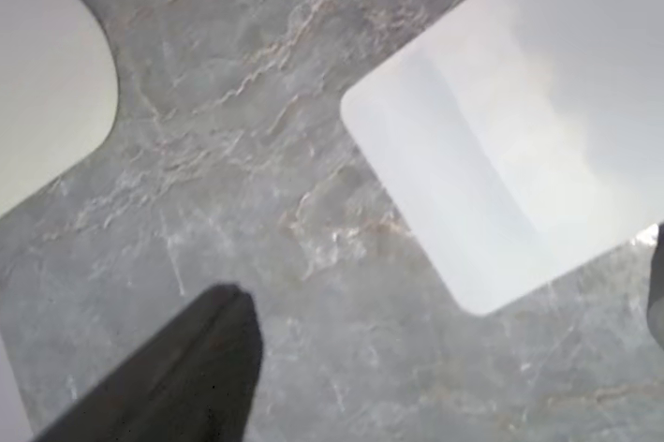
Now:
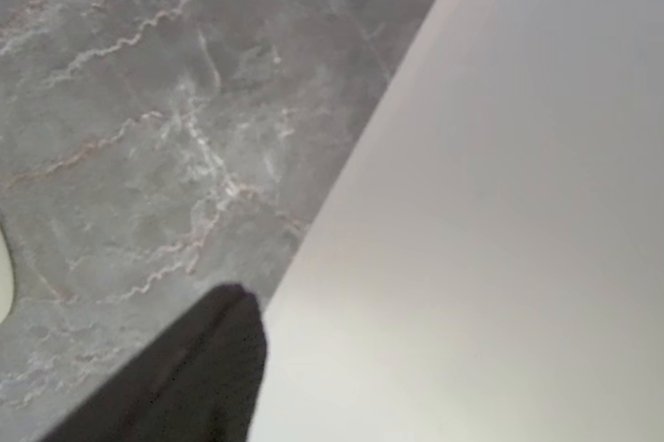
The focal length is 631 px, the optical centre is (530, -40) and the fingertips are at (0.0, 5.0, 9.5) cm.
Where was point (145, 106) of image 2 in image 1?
out of view
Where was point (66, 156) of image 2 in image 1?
out of view
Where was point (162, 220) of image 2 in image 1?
[263, 27]
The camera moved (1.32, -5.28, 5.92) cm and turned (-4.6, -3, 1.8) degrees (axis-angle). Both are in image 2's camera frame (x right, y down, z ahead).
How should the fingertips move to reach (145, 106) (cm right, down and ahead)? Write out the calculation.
In image 1: out of view, so can't triangulate
Depth by eye ≈ 14.3 cm
Right of the camera ≈ -8.8 cm
Down from the camera ≈ 3.1 cm
Offset = (right, down, depth) - fingertips = (-8.8, 3.1, 14.3) - (0.0, 5.0, 9.5) = (-8.8, -1.9, 4.8) cm
If I closed now, would that point be between the fingertips? no
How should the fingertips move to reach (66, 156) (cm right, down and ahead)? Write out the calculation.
In image 1: out of view, so can't triangulate
Depth by eye ≈ 16.0 cm
Right of the camera ≈ -11.8 cm
Down from the camera ≈ 4.7 cm
Offset = (right, down, depth) - fingertips = (-11.8, 4.7, 16.0) - (0.0, 5.0, 9.5) = (-11.8, -0.3, 6.5) cm
If I closed now, would that point be between the fingertips? no
